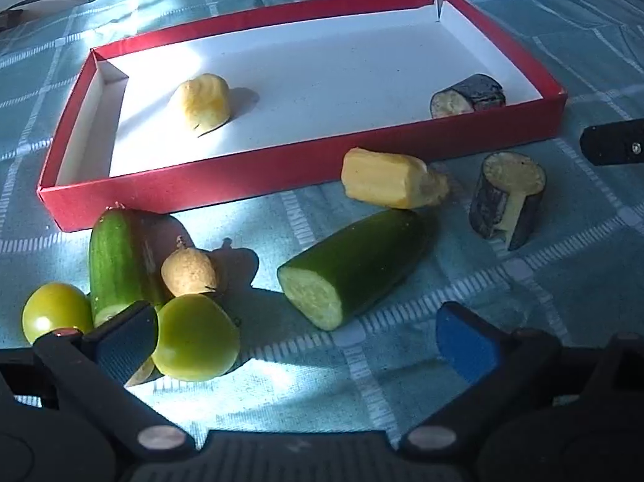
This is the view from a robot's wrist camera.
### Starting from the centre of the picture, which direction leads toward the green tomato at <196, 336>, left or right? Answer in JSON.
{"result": "left"}

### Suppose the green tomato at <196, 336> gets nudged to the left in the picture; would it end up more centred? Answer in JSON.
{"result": "no"}

